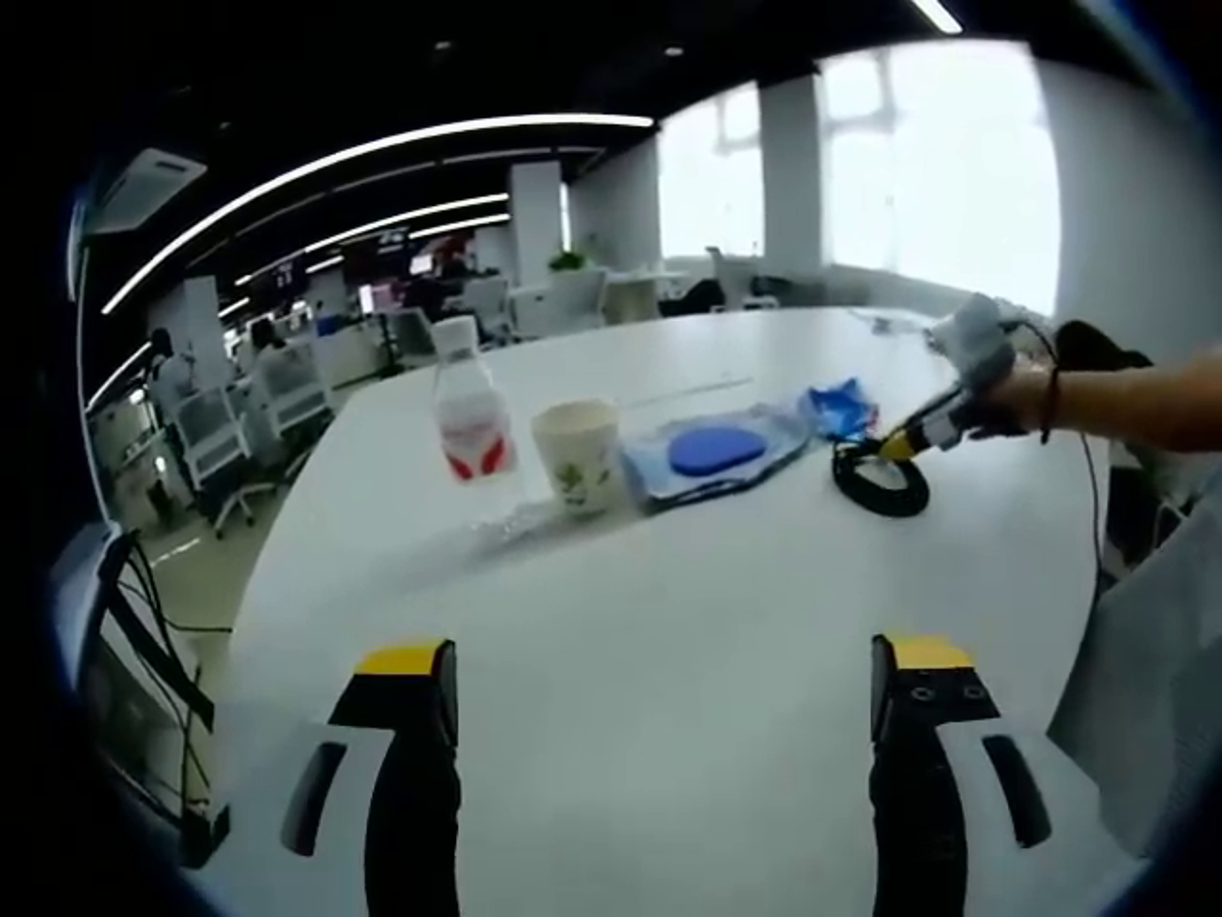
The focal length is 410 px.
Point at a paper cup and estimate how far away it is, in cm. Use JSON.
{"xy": [577, 459], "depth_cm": 30.7}
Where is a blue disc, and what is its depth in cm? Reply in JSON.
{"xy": [716, 455], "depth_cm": 39.5}
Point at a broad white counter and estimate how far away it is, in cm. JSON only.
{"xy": [631, 631], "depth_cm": 23.6}
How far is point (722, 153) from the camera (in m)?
2.871
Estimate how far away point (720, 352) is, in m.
0.777
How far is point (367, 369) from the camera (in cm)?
339.5
